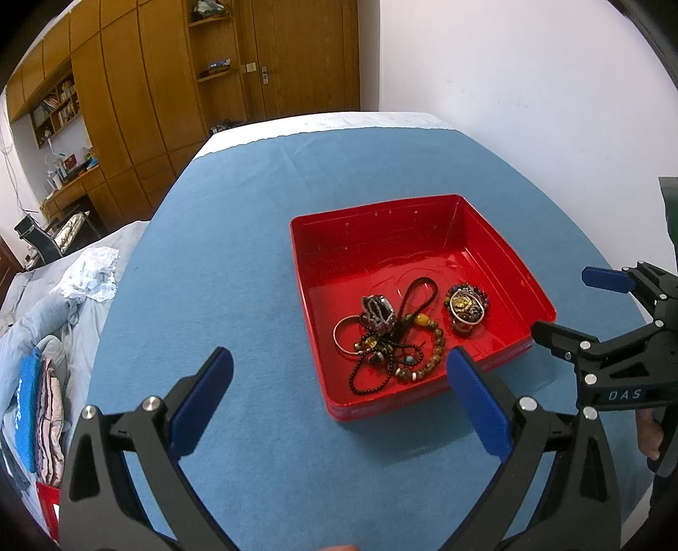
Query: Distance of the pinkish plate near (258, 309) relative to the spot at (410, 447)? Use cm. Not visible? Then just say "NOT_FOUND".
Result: NOT_FOUND
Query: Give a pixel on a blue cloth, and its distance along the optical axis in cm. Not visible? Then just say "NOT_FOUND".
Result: (237, 263), 35.7 centimetres
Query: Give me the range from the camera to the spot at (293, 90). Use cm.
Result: Maybe 194.6 centimetres.
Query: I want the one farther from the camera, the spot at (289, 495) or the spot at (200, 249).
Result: My answer is the spot at (200, 249).
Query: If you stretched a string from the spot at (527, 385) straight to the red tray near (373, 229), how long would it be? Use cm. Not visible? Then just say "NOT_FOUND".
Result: Roughly 28.4 centimetres.
